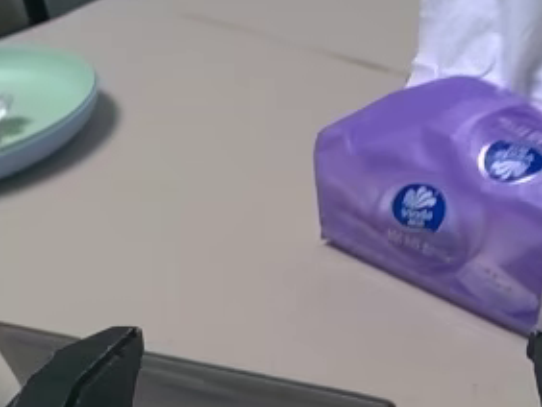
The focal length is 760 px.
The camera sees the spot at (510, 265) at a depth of 11.5 in.
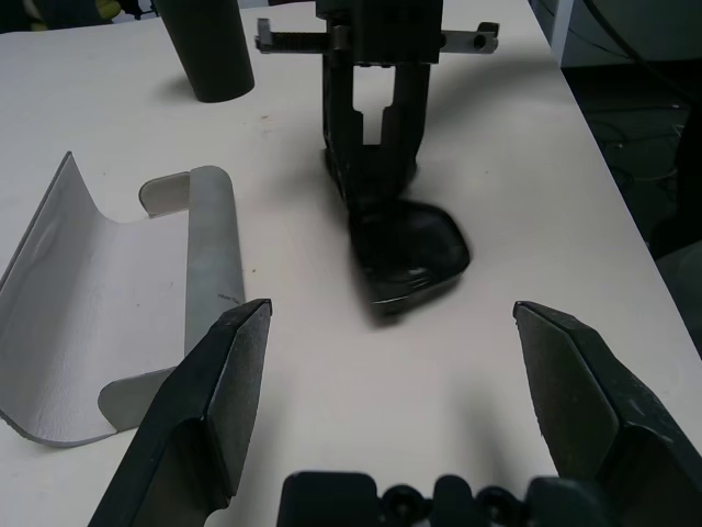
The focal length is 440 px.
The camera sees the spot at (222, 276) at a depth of 7.7 in.
